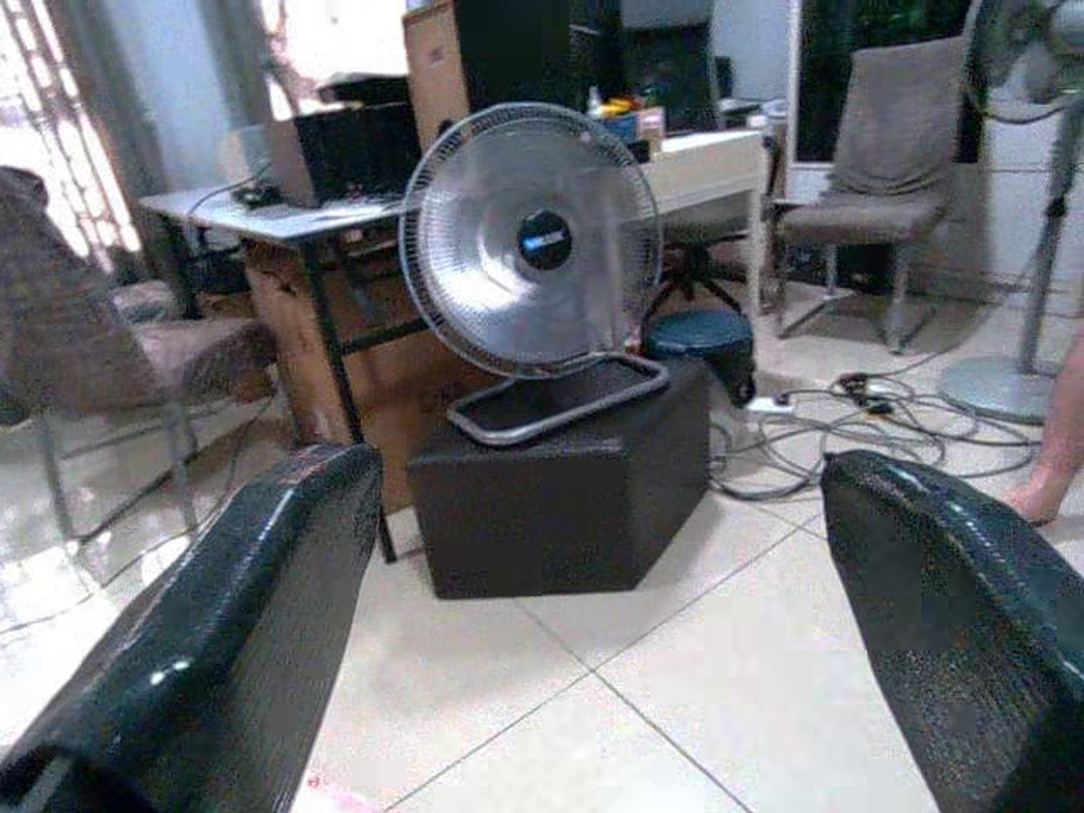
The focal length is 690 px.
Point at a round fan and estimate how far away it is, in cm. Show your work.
Position in the image: (532, 232)
Edge pixels: (490, 109), (584, 413)
Size in the image = √((584 - 490)² + (413 - 109)²) = 318 px
Real size ≈ 49.4 cm
Distance = focal length · real size / size in the image = 690 · 49.4 / 318 = 107.2 cm
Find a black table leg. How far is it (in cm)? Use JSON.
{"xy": [332, 348], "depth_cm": 113.6}
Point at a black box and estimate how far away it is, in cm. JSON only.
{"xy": [585, 475], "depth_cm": 106.3}
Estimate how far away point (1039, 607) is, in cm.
6.3
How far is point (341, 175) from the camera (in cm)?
126.1
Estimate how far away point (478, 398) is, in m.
1.208
